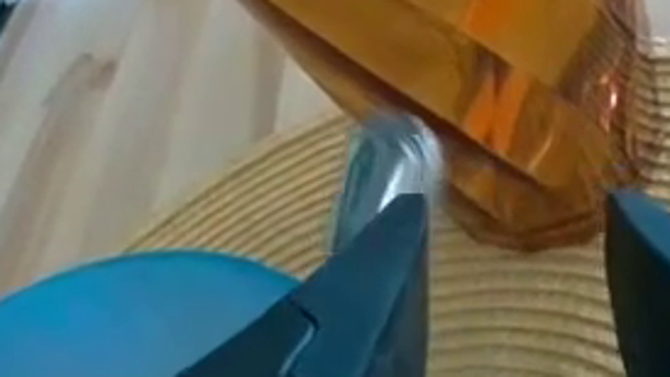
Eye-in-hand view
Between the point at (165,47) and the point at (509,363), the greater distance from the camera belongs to the point at (165,47).
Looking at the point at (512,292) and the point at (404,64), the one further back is the point at (512,292).
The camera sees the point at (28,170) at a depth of 35cm.
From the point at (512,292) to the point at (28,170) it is 23cm.
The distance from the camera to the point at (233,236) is 26cm.
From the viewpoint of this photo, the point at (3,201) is 34cm away.
